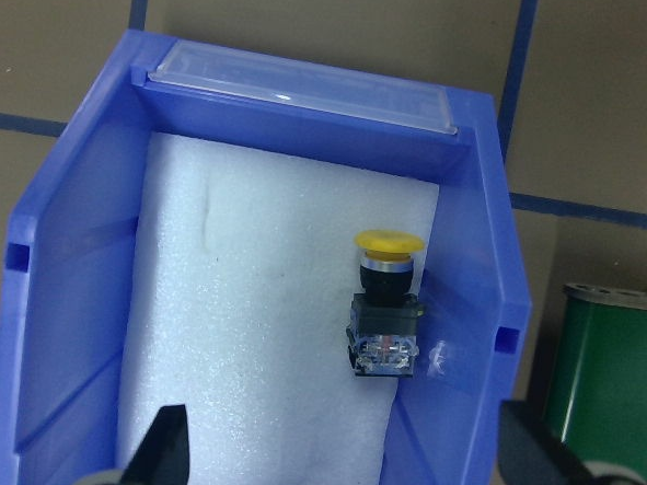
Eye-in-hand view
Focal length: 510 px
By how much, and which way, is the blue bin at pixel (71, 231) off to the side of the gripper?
Looks like 112 millimeters left.
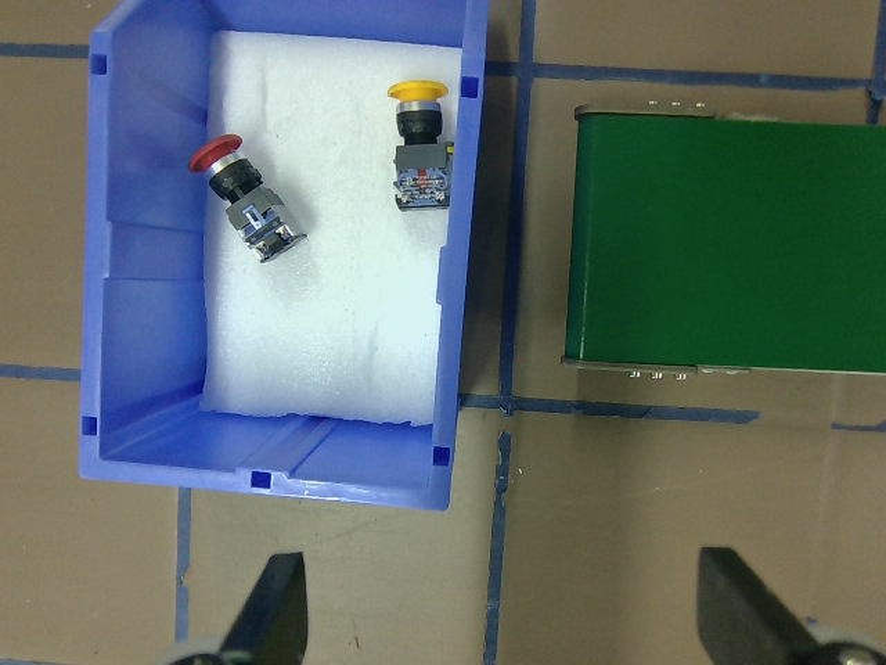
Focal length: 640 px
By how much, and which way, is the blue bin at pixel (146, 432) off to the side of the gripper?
Looks like 193 millimeters left.
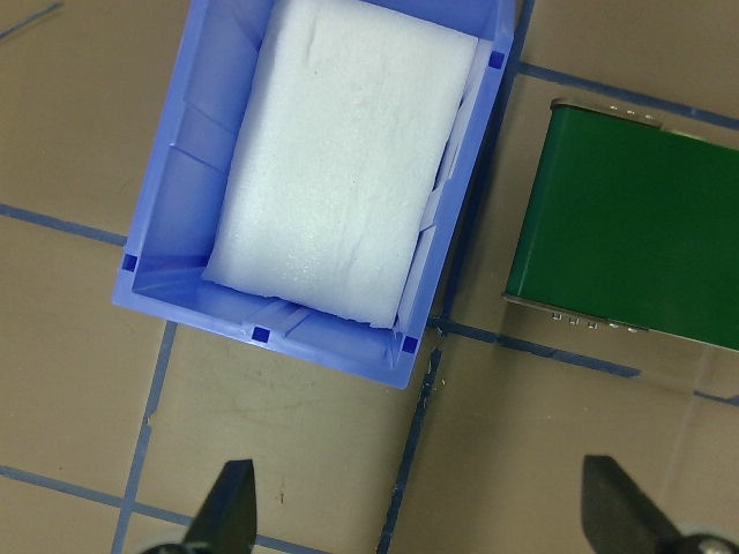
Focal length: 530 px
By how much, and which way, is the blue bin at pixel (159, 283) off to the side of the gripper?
Looks like 164 millimeters left.
